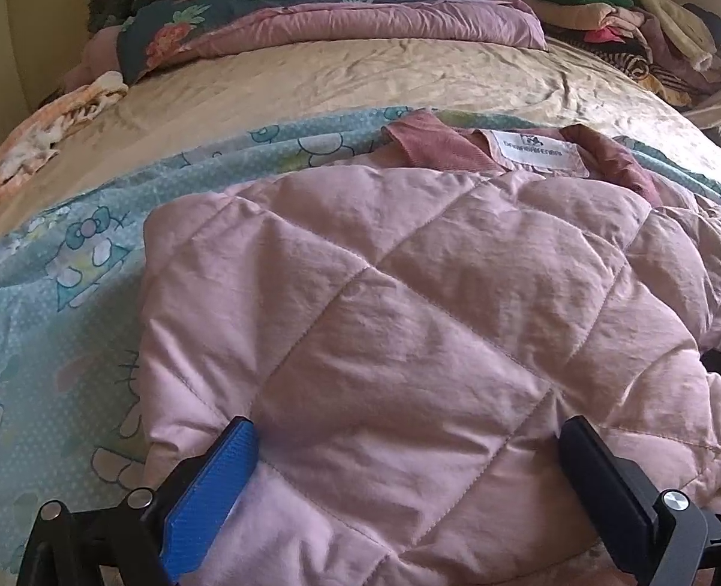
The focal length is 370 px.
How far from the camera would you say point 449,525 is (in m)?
0.073

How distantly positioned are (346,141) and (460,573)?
293 mm

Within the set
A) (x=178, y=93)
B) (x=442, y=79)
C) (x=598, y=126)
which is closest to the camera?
(x=598, y=126)

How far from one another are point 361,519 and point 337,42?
93.6 cm

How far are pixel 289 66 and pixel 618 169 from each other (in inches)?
23.38

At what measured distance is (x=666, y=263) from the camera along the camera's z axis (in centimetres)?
12.2

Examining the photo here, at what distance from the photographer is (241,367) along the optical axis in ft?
0.346

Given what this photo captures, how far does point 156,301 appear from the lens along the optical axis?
0.124m

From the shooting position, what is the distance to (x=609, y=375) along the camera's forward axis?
0.294ft

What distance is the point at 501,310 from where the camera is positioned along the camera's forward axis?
108mm

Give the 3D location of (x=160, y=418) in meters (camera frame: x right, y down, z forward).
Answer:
(-0.062, 0.036, 0.096)

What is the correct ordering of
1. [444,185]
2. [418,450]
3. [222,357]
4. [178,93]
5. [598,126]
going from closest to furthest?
[418,450] < [222,357] < [444,185] < [598,126] < [178,93]

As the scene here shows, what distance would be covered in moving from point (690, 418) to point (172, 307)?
0.178 m

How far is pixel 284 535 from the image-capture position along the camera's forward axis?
0.244 ft

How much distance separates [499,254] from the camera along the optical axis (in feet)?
0.402

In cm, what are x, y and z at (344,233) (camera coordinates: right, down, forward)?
(-0.6, -2.2, 13.4)

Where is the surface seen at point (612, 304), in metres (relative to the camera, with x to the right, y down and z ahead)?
(0.086, 0.002, 0.106)

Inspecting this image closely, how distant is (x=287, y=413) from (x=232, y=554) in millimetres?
42

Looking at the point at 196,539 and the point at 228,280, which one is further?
the point at 228,280

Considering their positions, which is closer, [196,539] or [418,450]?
[196,539]

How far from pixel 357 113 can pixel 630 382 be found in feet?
1.066

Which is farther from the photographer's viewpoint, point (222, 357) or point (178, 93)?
point (178, 93)

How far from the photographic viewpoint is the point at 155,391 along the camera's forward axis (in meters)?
0.103
